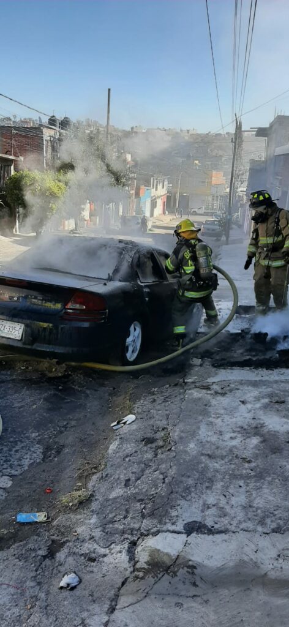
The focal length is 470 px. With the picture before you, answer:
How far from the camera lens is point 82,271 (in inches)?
189

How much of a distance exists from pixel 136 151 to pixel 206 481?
120 ft

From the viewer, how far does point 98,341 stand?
4180 mm

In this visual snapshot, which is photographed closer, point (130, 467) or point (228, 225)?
point (130, 467)

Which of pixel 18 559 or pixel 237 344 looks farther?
pixel 237 344

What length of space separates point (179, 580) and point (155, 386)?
233 centimetres

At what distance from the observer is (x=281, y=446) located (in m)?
3.17

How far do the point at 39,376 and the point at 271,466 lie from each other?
238 cm

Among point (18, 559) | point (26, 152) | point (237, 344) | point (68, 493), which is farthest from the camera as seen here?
point (26, 152)

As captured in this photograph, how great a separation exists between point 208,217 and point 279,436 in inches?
2411

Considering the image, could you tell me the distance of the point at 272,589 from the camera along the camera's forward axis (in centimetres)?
210

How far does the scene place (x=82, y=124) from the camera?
91.1 feet

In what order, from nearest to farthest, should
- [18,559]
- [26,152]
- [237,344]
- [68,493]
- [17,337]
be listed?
[18,559]
[68,493]
[17,337]
[237,344]
[26,152]

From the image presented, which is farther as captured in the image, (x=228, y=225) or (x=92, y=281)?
(x=228, y=225)

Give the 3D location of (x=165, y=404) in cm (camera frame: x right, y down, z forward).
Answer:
(18, 76, 392)

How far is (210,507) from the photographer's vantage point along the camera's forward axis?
2.59 m

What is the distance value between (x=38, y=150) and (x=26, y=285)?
26.5 meters

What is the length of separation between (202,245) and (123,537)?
3.84 meters

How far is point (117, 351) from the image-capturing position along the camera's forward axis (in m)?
4.47

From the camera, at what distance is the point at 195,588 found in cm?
211

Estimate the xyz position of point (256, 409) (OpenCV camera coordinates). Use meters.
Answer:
(0.88, 0.76, 3.72)

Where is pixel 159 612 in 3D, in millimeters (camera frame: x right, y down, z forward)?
(63, 1261, 1983)

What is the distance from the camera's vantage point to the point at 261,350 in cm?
541
